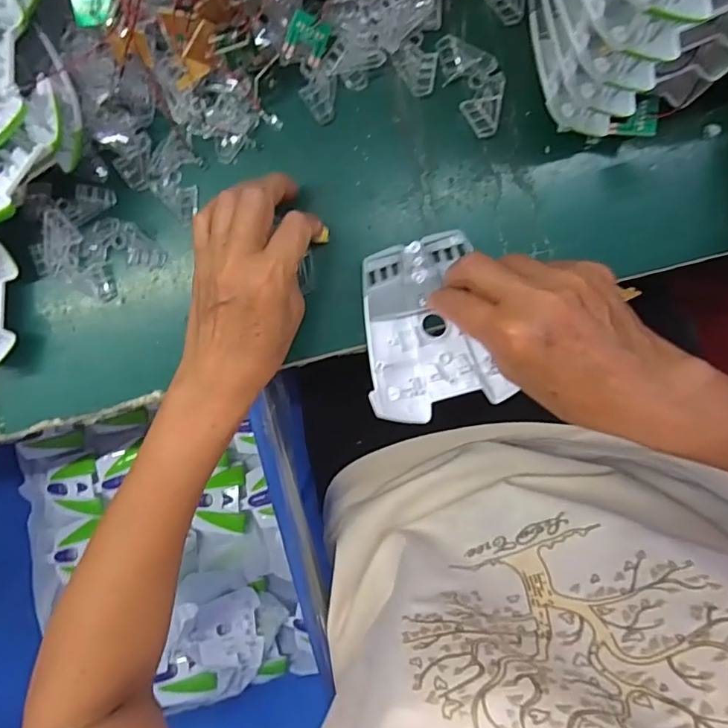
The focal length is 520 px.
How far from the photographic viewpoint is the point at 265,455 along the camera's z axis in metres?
0.421

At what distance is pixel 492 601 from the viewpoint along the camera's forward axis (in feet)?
1.065

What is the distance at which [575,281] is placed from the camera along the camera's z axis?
26.1 cm

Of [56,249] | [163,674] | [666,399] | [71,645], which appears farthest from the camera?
[163,674]

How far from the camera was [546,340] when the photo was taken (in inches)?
10.15

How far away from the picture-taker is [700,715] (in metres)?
0.233

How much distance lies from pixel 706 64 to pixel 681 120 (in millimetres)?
48

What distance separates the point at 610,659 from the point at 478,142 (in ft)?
0.971

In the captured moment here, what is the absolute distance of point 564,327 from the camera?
0.848 feet

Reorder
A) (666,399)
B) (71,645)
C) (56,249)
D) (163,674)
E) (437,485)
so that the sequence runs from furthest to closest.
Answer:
(163,674), (437,485), (56,249), (71,645), (666,399)

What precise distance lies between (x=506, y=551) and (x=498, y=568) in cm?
1.4

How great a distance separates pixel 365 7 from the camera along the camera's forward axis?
12.08 inches

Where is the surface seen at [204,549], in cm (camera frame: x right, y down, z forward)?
(-23.9, 26.9, 76.7)

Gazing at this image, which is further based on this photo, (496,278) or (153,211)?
(153,211)

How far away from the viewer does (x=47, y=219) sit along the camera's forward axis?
0.322 metres

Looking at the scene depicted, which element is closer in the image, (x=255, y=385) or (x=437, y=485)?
(x=255, y=385)

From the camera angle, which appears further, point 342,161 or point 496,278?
point 342,161

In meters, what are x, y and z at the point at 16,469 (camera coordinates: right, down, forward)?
(-0.508, 0.151, 0.723)

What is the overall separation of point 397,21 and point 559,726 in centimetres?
36.9

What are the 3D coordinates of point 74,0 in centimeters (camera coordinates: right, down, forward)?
(-17.8, -22.3, 28.3)

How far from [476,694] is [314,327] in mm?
219

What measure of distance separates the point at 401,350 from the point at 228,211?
14.2cm

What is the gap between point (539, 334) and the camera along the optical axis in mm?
257
